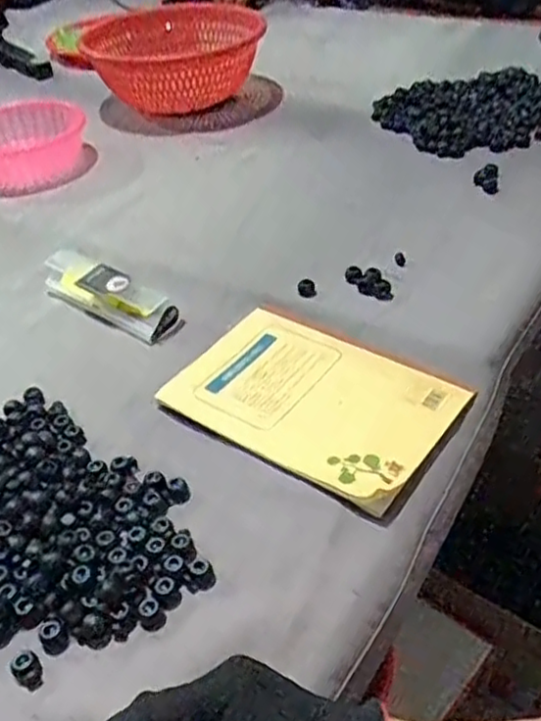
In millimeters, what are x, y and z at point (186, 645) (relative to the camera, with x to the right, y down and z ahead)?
(-48, 165, 390)

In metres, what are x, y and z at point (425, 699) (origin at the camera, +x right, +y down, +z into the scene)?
(0.173, 0.378, 0.747)

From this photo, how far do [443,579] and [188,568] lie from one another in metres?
0.450

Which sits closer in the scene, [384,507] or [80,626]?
[80,626]

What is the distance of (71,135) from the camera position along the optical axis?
95.9 cm

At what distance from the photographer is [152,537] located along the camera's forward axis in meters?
0.445

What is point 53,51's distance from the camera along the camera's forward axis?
130.6 centimetres

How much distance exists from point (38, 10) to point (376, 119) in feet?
4.376

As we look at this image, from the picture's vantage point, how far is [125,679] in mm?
379

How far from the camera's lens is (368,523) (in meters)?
0.453

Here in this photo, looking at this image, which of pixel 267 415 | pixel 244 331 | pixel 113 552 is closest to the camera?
pixel 113 552

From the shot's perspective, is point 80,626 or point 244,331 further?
point 244,331

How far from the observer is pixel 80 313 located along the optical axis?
26.61 inches

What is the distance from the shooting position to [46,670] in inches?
15.17

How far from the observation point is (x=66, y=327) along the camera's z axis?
2.215 ft

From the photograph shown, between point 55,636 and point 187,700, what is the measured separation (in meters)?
0.123

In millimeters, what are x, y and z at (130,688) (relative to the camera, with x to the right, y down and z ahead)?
(-78, 183, 376)

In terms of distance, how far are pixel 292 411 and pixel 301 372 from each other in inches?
1.91

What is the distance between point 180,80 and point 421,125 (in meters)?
0.339

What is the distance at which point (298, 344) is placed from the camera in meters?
0.595

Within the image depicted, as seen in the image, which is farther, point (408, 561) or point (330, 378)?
point (330, 378)

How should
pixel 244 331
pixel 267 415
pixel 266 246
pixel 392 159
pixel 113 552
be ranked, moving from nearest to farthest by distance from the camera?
pixel 113 552
pixel 267 415
pixel 244 331
pixel 266 246
pixel 392 159
